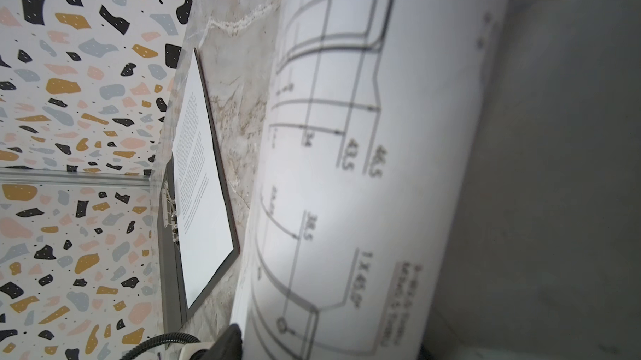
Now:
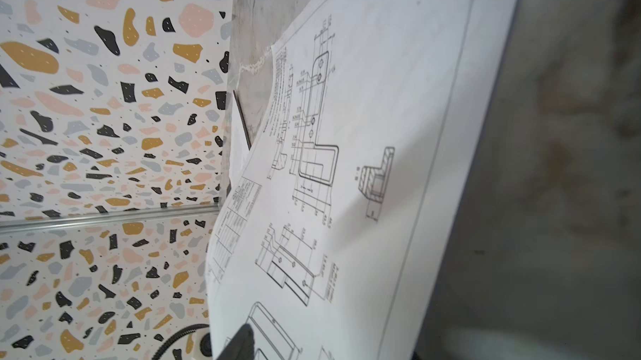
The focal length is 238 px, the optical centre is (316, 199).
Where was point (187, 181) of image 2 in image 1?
[111, 144]
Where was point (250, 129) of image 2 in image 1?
[215, 101]
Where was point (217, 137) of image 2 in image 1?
[160, 100]
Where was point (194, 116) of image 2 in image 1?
[131, 67]
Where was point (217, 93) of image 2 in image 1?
[168, 46]
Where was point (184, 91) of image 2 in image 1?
[122, 31]
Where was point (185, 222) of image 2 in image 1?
[101, 194]
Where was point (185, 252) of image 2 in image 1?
[98, 230]
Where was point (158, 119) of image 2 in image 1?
[77, 58]
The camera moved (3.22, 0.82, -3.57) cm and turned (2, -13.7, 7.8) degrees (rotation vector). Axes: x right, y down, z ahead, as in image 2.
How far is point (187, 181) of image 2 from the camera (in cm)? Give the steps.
In image 1: (111, 144)
Lens distortion: small
Without the rotation = (111, 144) rotated by (-2, 13.7, -7.8) degrees = (191, 181)
Disparity in x = 191 - 187 = 4 px, too small to triangulate
Depth by eye ≈ 83.7 cm
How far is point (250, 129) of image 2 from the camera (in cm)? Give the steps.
In image 1: (215, 101)
Lens distortion: small
Without the rotation = (215, 101) rotated by (-2, 13.7, -7.8) degrees = (267, 127)
Disparity in x = 267 - 250 = 17 px
Pixels from centre = 267 - 316 = -49 px
Depth = (focal length · move right - pixels from centre · move ahead) / disparity = (238 · 3.22 - (-49) · (-3.57)) / 17 = (766.36 - 174.93) / 17 = 591.43 / 17 = 34.8 cm
